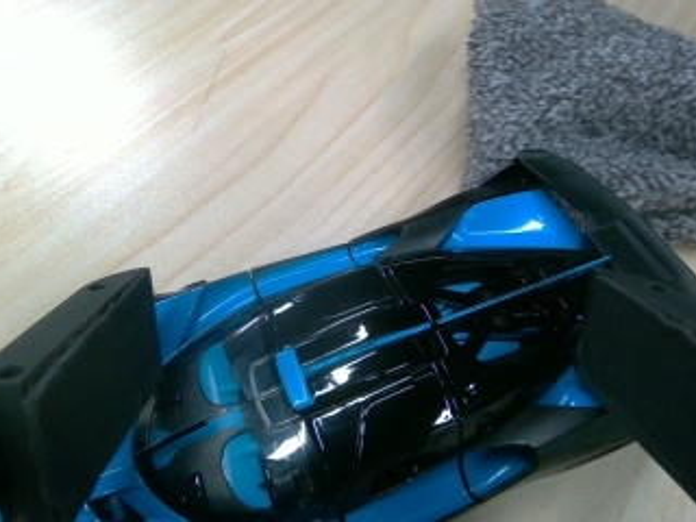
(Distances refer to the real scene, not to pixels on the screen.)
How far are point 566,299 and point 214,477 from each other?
0.081 metres

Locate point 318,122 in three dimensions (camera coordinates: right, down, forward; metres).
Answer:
(-0.011, -0.049, 0.168)

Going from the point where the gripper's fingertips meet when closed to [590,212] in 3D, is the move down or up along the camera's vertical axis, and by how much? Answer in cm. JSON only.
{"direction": "up", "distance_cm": 1.9}

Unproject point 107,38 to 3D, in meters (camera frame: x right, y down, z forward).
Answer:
(-0.097, -0.090, 0.184)

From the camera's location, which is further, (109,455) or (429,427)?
(429,427)

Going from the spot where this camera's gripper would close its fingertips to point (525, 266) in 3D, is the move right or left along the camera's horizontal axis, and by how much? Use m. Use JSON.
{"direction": "right", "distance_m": 0.037}

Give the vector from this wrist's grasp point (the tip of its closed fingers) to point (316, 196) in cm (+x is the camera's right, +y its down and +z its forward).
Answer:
(-1.4, -2.8, 3.7)

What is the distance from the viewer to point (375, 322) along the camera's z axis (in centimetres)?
9.2

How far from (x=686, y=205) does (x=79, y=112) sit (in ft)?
0.665

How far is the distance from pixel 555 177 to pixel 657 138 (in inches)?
2.47

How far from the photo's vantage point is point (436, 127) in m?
0.172

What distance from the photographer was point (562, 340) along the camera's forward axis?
0.101 m

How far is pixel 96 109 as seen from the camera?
0.536 ft

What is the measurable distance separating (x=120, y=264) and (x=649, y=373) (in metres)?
0.127

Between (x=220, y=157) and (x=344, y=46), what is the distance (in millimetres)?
76

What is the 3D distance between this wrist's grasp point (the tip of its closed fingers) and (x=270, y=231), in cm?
4.3

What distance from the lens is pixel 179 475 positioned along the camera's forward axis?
0.085 metres

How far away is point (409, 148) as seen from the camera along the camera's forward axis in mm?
165

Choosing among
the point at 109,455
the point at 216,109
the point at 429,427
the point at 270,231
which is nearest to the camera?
the point at 109,455

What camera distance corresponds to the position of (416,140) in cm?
16.8

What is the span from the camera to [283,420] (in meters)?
0.084

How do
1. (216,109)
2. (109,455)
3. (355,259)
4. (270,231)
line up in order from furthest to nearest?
(216,109) → (270,231) → (355,259) → (109,455)

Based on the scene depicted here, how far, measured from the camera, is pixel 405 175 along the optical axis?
6.26 inches

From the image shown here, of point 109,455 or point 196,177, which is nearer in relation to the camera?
point 109,455

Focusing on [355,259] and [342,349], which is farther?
[355,259]

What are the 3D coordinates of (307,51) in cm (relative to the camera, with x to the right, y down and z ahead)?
(-1.6, -8.4, 18.9)

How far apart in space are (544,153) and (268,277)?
7.6cm
